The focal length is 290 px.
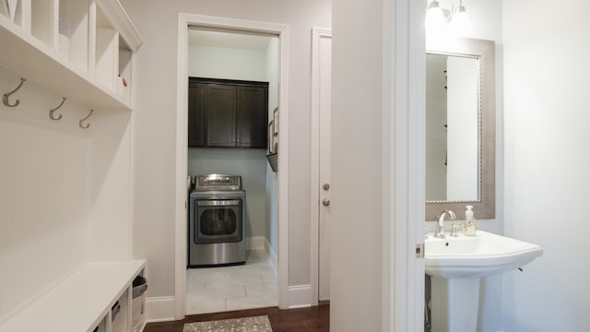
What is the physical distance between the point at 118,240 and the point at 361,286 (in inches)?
70.2

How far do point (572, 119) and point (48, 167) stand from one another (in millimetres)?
2893

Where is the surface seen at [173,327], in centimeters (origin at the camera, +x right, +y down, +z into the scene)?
(-90, 120, 218)

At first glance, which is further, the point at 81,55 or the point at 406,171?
the point at 81,55

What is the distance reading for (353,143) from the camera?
132 cm

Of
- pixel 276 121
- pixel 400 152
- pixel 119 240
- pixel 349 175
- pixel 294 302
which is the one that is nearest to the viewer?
pixel 400 152

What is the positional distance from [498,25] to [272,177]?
8.87 feet

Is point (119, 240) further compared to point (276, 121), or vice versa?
point (276, 121)

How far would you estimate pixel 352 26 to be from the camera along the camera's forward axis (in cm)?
135

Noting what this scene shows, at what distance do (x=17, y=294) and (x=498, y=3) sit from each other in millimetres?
3197

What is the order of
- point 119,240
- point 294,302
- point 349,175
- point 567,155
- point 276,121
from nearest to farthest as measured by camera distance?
point 349,175 → point 567,155 → point 119,240 → point 294,302 → point 276,121

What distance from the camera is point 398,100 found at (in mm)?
978

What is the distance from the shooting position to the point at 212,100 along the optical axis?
3.86 metres

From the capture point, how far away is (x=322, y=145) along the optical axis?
101 inches

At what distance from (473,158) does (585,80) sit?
671mm

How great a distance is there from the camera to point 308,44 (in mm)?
2529

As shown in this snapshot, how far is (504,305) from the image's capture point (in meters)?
1.94

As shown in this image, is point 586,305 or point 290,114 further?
point 290,114

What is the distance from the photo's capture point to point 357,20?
4.24 feet

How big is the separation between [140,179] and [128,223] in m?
0.34

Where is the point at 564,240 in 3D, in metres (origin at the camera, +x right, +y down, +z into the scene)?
(1.55, 0.43, 1.68)

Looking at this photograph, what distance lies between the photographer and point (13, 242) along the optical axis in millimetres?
1308

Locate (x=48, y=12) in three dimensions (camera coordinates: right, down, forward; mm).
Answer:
(-989, -615, 1173)
